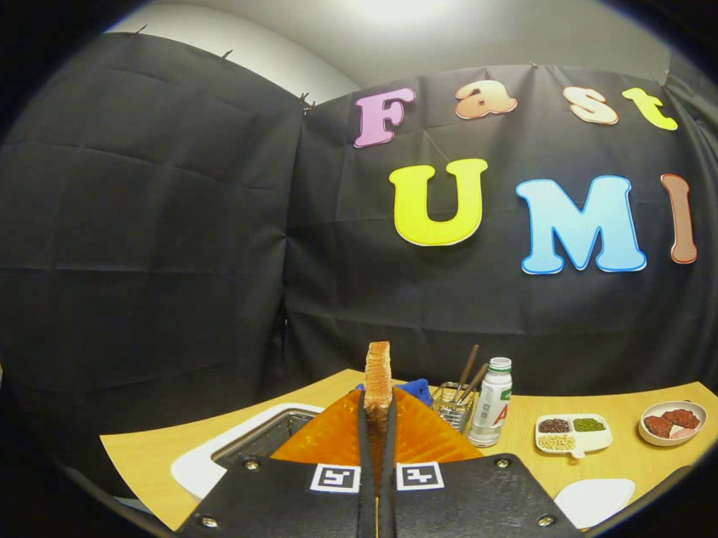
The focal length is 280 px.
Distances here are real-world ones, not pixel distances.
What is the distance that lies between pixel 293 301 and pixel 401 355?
20.25 inches

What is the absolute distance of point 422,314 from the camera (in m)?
0.806

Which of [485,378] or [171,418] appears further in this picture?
[171,418]

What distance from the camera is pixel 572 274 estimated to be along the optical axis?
56.7cm

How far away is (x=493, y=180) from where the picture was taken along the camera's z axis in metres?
0.730

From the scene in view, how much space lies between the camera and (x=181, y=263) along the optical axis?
2.563 feet

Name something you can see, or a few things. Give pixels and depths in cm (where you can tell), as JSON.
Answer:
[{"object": "divided dish", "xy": [574, 433], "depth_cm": 30.6}, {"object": "toaster", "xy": [253, 443], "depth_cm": 22.0}, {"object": "counter", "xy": [636, 465]}, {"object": "white bottle", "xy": [492, 401], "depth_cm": 36.0}, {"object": "small bowl", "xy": [672, 422]}, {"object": "utensil basket", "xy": [452, 409], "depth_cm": 42.0}]

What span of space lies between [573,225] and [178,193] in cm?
118.9

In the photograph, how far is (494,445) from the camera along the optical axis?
36.2cm

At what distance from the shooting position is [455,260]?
2.527ft

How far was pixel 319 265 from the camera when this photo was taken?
41.19 inches

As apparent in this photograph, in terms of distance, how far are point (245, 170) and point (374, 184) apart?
0.514 meters

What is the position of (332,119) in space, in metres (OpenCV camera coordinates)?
(-0.138, -0.804, 1.132)

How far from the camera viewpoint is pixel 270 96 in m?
1.016

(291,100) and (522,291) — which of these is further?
(291,100)

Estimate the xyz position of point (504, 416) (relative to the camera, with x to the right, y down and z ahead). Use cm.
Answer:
(23.9, 28.4, 35.7)

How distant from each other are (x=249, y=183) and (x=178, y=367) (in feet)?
2.683

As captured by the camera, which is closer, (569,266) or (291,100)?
(569,266)
